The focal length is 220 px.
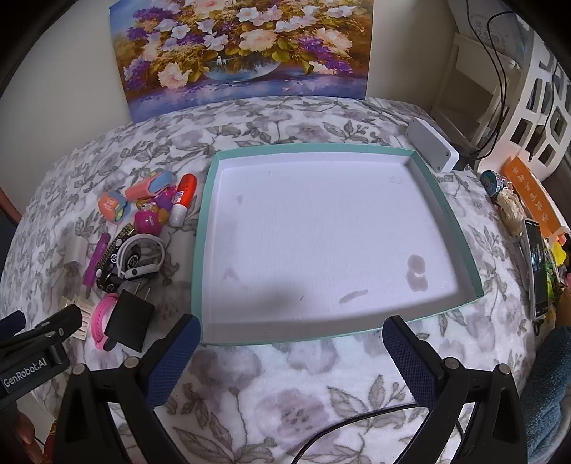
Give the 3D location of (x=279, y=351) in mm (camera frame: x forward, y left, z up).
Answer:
(179, 9, -88)

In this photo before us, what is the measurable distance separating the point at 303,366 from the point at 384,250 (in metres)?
0.144

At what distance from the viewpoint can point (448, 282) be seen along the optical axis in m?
0.204

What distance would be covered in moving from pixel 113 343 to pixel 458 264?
41.0 centimetres

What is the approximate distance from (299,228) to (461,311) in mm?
214

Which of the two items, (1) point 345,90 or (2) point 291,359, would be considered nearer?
(2) point 291,359

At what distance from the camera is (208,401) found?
0.507ft

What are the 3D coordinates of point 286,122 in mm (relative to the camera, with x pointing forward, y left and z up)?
(341, 5, 228)

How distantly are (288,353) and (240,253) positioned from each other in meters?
0.109

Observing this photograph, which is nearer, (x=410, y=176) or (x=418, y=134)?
(x=410, y=176)

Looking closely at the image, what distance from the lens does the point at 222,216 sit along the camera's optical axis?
0.243 meters

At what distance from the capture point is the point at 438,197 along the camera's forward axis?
0.239 meters

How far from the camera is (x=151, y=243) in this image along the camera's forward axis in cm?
23.1

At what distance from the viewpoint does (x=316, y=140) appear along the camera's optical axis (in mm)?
315

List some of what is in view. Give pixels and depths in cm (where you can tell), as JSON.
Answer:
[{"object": "white box", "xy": [434, 145], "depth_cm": 27.8}, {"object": "empty teal-rimmed tray", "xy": [203, 250], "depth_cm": 20.1}, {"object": "flower painting", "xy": [243, 54]}, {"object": "cable", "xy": [334, 426]}, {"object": "phone", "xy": [539, 268]}]

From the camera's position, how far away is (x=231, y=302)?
0.198 metres

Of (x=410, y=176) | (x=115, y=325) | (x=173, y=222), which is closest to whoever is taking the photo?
(x=115, y=325)

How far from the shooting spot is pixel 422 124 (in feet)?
0.948
